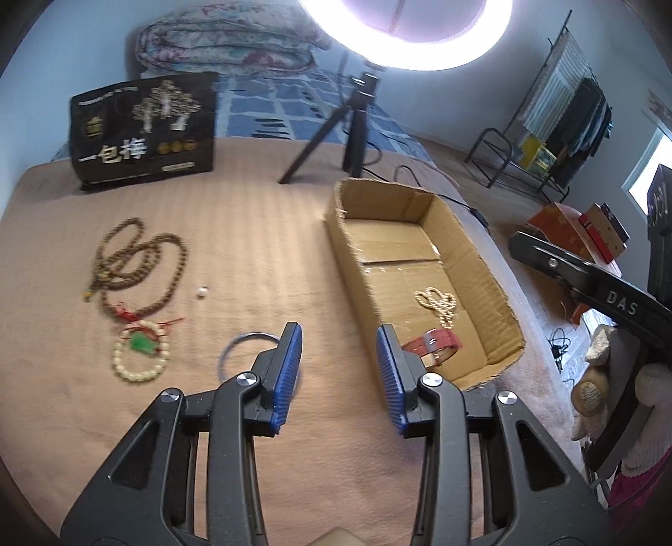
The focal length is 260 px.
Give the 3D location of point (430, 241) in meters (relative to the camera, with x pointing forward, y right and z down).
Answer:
(0.368, 0.139, -0.035)

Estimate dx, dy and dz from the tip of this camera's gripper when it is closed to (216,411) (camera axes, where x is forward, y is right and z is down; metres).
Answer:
(-0.072, -0.034, 0.006)

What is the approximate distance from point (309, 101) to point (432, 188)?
48.8cm

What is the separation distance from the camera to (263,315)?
23.5cm

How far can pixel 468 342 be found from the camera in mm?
275

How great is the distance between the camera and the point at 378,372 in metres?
0.222

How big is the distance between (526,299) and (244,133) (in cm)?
64.1

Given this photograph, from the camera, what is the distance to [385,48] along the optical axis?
21.3cm

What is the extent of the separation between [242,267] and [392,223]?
0.722 feet

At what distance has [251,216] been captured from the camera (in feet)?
1.008

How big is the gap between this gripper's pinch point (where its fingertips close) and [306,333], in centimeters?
11.5

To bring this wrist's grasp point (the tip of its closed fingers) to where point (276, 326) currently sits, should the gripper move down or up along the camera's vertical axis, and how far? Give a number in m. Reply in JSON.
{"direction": "down", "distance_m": 0.022}

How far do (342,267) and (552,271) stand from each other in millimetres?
205

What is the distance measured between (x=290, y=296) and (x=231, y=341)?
0.076 metres

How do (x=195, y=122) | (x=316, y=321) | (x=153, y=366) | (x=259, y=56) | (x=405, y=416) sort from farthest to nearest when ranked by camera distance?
(x=259, y=56) → (x=195, y=122) → (x=316, y=321) → (x=153, y=366) → (x=405, y=416)

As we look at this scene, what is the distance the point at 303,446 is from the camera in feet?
0.564

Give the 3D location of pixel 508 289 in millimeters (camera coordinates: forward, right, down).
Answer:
(384, 303, 43)

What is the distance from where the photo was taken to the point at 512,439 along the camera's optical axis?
0.147 feet

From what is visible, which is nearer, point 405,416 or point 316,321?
point 405,416

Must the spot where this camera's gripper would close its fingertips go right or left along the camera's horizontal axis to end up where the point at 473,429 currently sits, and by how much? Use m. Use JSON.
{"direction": "right", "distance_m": 0.042}

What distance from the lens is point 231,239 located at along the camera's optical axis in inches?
10.92

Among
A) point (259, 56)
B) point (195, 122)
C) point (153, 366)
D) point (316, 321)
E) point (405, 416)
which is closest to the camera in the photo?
point (405, 416)

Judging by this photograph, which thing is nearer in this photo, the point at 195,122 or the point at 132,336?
the point at 132,336

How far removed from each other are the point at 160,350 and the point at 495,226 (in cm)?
147.9

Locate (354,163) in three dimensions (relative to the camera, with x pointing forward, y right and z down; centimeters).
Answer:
(32.2, 2.3, -13.4)

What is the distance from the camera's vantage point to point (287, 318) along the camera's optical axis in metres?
0.241

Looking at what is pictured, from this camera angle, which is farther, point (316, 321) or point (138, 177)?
point (138, 177)
